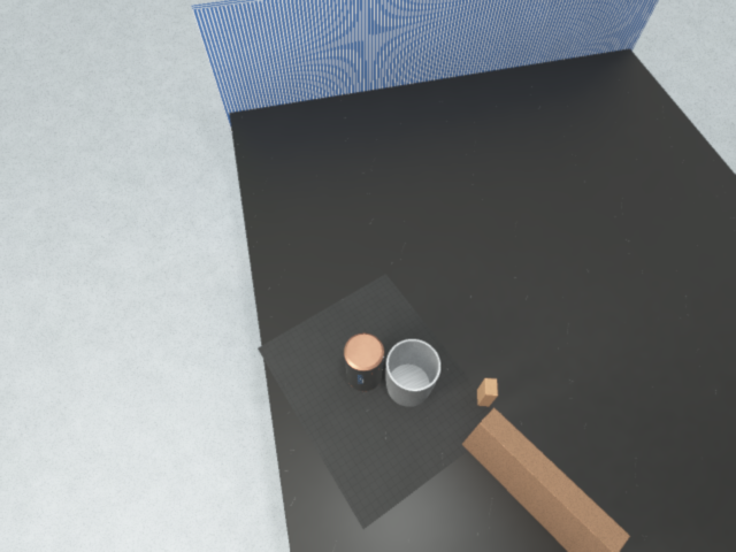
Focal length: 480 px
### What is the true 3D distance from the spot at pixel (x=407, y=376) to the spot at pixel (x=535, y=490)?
28cm.

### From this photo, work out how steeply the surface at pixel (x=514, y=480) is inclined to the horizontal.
90°.

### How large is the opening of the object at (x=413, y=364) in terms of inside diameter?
8cm.

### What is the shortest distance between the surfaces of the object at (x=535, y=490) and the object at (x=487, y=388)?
5cm.

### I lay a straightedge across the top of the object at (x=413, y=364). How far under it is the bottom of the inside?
10cm.

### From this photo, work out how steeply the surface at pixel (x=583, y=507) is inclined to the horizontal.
0°.

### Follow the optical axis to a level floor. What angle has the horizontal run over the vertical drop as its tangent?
30°.

